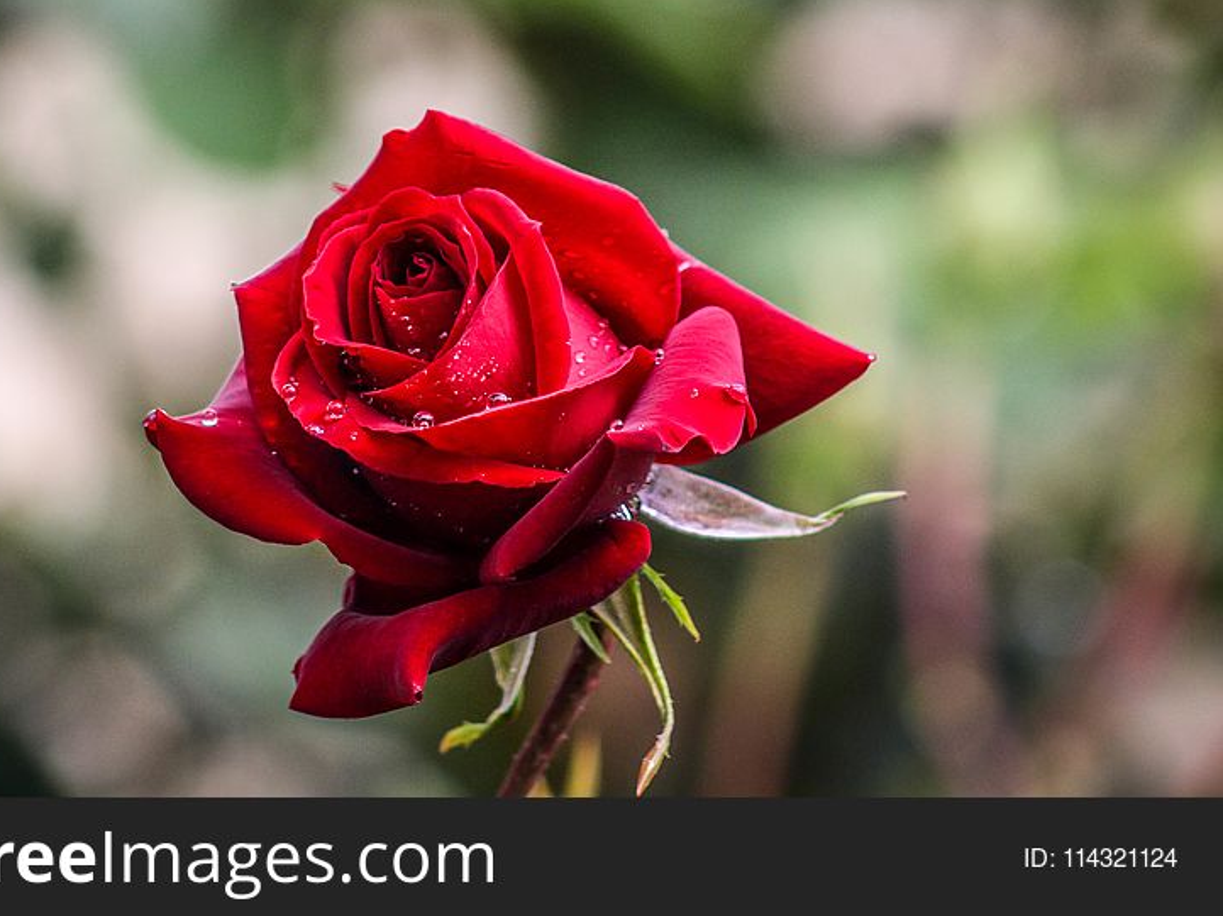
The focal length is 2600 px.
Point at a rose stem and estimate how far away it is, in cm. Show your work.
Position in the image: (556, 718)
Edge pixels: (510, 796), (607, 632)
Span in pixels = sqrt((607 - 510)^2 + (796 - 632)^2) = 191 px
Real span ≈ 2.3 cm
Distance from the camera = focal length * real span / span in pixels = 2600 * 2.3 / 191 = 31.3 cm
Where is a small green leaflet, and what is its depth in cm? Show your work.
Position in the image: (734, 508)
Edge pixels: (639, 502), (900, 498)
Span in pixels = sqrt((900 - 639)^2 + (502 - 498)^2) = 261 px
Real span ≈ 3.3 cm
Distance from the camera = focal length * real span / span in pixels = 2600 * 3.3 / 261 = 32.9 cm
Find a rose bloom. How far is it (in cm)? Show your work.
Position in the image: (476, 402)
Edge pixels: (248, 534), (710, 270)
Span in pixels = sqrt((710 - 248)^2 + (534 - 270)^2) = 532 px
Real span ≈ 6.5 cm
Distance from the camera = focal length * real span / span in pixels = 2600 * 6.5 / 532 = 31.8 cm
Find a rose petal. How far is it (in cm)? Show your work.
Position in the image: (551, 198)
Edge pixels: (385, 137), (676, 286)
Span in pixels = sqrt((676 - 385)^2 + (286 - 137)^2) = 327 px
Real span ≈ 4.2 cm
Distance from the camera = focal length * real span / span in pixels = 2600 * 4.2 / 327 = 33.4 cm
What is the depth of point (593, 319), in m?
0.33
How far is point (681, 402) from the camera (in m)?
0.31
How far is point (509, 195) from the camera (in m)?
0.33
